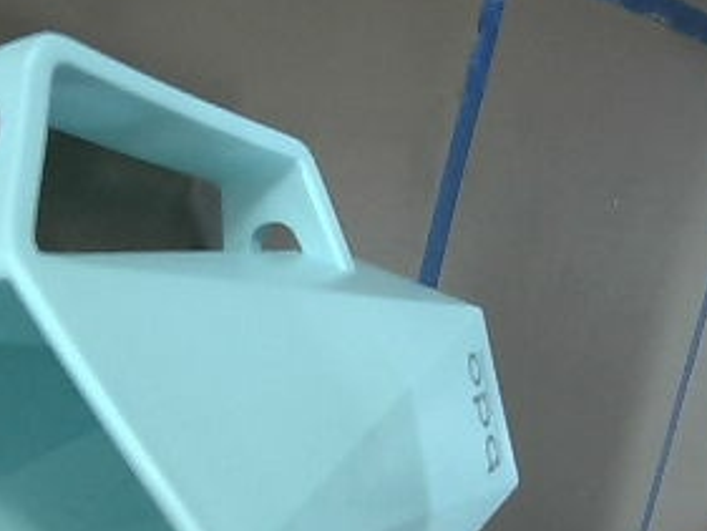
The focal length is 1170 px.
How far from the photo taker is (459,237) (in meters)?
0.313

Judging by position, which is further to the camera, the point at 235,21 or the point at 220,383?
the point at 235,21

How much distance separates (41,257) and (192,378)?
0.023 m

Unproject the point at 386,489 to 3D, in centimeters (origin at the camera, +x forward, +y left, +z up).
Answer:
(16.3, -0.4, -3.1)

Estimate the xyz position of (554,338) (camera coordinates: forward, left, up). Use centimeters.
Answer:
(38.6, -6.4, -2.4)

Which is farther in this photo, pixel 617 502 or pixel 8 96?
pixel 617 502

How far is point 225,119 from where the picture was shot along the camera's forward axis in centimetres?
19.3

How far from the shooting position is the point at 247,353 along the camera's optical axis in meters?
0.151

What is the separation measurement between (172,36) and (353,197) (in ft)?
0.244

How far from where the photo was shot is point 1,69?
159 mm

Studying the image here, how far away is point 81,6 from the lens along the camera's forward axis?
7.27 inches

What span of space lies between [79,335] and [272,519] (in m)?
0.031

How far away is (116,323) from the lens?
0.443 ft

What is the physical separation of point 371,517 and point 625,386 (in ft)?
1.031

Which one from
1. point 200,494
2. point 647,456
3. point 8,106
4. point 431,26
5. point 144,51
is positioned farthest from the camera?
point 647,456

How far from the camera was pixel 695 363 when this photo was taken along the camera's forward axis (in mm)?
522

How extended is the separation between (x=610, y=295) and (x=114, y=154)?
256 mm

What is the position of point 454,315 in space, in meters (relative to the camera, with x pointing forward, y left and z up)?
(0.207, -0.017, -0.009)

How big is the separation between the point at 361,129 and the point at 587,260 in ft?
0.497

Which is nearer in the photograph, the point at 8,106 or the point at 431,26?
the point at 8,106

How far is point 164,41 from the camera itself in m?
0.203

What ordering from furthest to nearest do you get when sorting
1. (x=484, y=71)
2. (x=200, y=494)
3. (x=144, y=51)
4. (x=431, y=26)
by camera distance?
(x=484, y=71) > (x=431, y=26) > (x=144, y=51) > (x=200, y=494)

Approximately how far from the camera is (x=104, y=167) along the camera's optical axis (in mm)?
196
